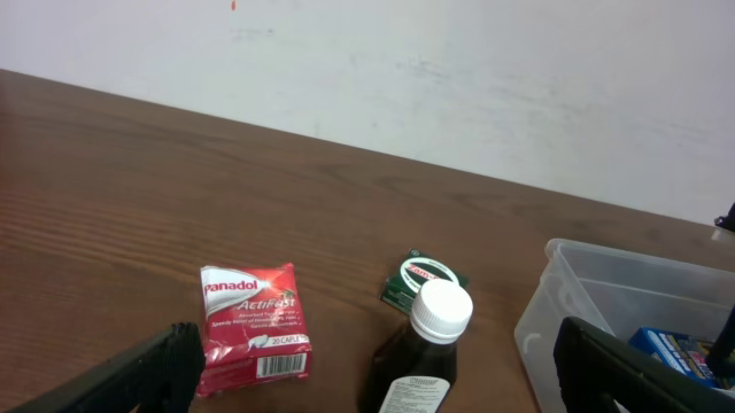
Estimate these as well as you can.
To push the container at pixel [626, 290] off the nearer of the photo's left and right edges, which side of it do I poke, right or left?
=> left
Turn this picture through a half turn: is the container at pixel [626, 290] then on the left or right of it?
=> left
